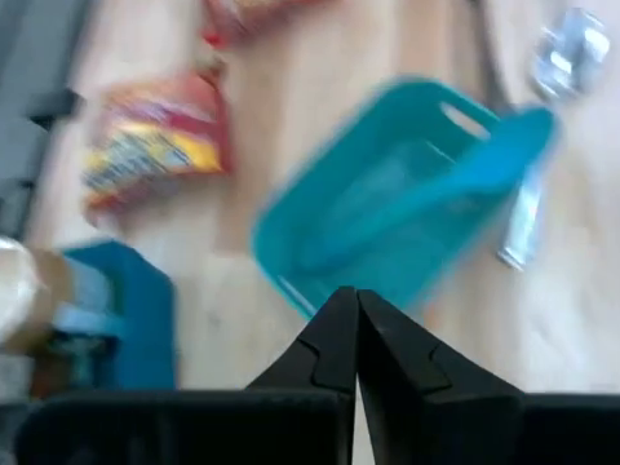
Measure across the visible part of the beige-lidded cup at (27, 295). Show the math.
Actual size: about 5.9 cm
Edge pixels: (27, 246), (27, 351)
Size in pixels = 351 - 246 = 105 px
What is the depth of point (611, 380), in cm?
23.2
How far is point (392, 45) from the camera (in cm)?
33.9
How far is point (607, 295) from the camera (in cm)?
24.5
